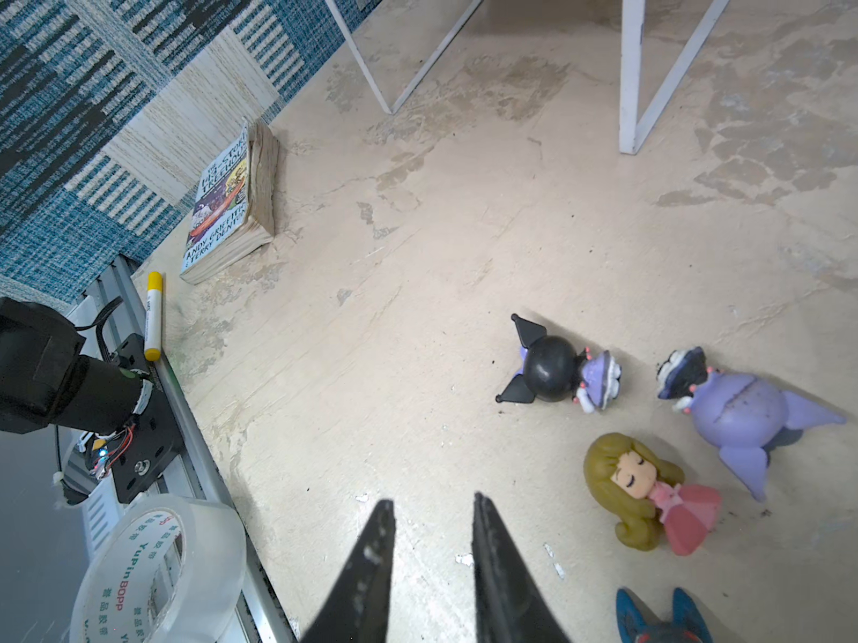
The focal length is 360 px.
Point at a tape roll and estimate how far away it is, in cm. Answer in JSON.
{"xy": [112, 614], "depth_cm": 25.1}
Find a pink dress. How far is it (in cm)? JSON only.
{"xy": [691, 503], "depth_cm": 15.6}
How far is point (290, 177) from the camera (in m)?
0.476
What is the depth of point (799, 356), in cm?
19.0
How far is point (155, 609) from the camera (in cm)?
27.2
